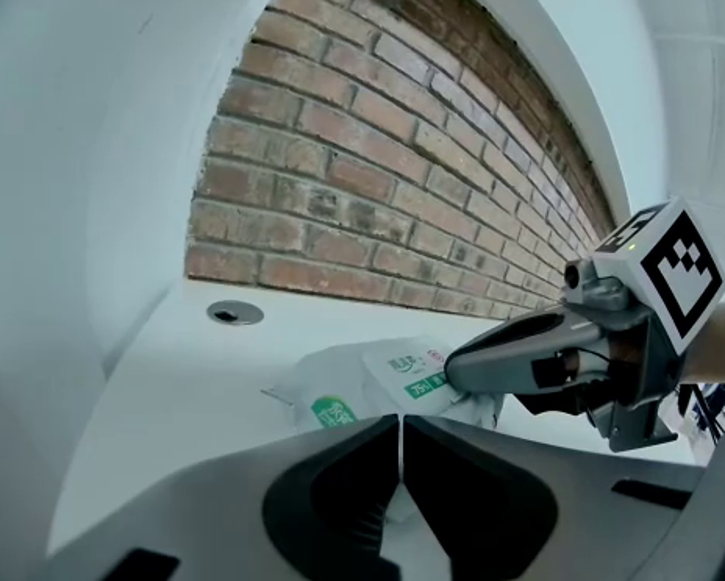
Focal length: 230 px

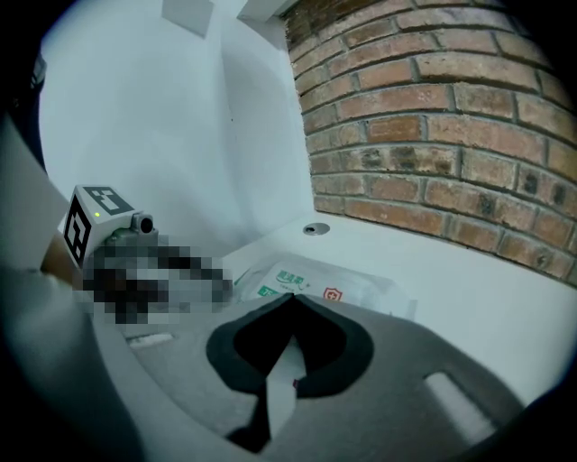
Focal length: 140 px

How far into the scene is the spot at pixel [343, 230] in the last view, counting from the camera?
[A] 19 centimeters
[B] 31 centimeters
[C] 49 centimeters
B
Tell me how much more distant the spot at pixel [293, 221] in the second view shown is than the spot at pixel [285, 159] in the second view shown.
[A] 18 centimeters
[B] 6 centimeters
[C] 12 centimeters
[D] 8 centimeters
B
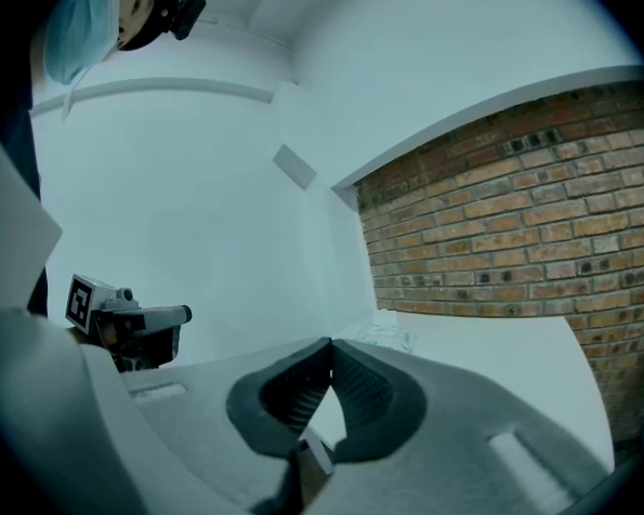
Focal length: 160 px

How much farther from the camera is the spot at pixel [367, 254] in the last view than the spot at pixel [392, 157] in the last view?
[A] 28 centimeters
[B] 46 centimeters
A
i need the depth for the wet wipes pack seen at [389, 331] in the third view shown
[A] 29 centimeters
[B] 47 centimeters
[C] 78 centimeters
B
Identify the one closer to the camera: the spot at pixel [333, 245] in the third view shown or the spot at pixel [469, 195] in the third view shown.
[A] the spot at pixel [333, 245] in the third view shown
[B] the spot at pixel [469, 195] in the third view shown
B
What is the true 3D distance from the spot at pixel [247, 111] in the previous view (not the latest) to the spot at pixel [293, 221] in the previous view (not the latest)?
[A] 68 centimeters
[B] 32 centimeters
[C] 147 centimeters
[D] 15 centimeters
B
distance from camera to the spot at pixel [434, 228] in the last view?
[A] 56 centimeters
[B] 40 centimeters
A
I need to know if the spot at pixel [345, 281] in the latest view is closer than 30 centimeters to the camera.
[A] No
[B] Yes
A
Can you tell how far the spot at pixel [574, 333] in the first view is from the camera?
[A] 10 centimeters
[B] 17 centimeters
A
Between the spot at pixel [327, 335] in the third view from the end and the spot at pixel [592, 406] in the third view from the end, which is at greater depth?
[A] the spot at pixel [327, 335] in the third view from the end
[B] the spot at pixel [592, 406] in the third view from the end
A
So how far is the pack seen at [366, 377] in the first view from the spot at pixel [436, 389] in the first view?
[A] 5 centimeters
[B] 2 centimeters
A
